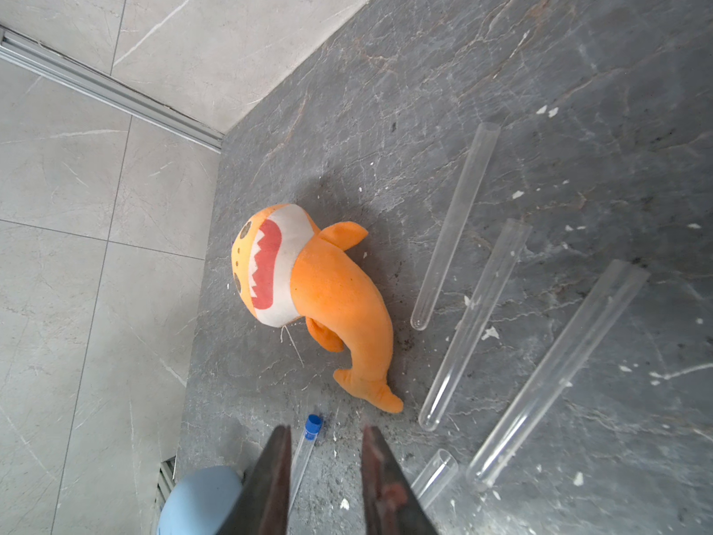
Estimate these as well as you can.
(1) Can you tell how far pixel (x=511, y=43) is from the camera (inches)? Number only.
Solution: 9.1
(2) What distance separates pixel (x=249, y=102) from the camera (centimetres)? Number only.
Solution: 58.7
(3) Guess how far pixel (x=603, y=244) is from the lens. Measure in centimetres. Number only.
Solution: 17.8
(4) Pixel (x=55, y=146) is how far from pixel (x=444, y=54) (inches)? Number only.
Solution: 26.9
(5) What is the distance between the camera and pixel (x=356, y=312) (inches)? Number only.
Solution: 9.5
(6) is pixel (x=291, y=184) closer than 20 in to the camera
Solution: Yep
